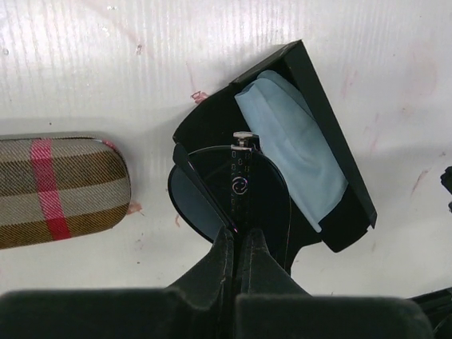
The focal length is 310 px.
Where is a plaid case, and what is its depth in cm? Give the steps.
Location: (65, 187)
Endpoints: (64, 138), (65, 237)
Size in pixels = √((65 - 64)² + (237 - 138)²) = 99 px
Real size ≈ 6.0 cm
Distance = focal length · real size / size in pixels = 310 · 6.0 / 99 = 18.8 cm
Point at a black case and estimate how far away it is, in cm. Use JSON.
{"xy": [210, 125], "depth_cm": 20.9}
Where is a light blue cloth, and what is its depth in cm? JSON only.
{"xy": [275, 111], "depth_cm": 22.6}
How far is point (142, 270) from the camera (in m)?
0.248
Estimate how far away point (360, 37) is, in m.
0.241
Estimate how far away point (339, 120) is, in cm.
26.0
